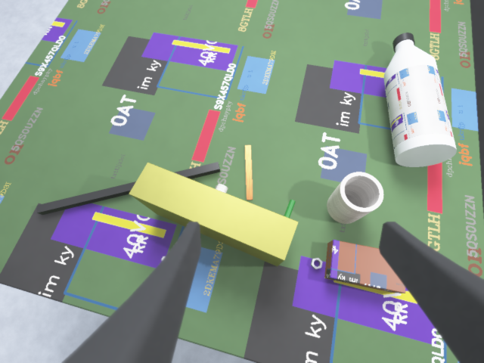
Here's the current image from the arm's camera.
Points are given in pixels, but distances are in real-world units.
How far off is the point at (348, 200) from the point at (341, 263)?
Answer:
about 3.1 inches
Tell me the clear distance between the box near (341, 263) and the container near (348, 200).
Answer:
about 1.2 inches
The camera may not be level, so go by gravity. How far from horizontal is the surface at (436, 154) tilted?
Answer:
about 90°
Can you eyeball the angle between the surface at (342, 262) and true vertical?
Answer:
about 90°
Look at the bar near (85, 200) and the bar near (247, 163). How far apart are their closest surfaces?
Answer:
about 1.5 inches
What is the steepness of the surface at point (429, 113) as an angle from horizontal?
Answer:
about 9°
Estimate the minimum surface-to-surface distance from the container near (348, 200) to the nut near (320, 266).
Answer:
about 2.3 inches
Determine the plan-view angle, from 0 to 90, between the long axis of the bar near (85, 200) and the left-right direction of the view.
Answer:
about 14°
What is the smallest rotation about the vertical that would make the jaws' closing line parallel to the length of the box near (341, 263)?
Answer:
about 11°
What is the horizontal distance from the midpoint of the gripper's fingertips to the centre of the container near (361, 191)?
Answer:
about 5.5 inches
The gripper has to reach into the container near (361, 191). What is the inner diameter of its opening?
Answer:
about 1.6 inches
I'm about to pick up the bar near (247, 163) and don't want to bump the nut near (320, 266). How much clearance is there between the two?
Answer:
about 4.5 inches
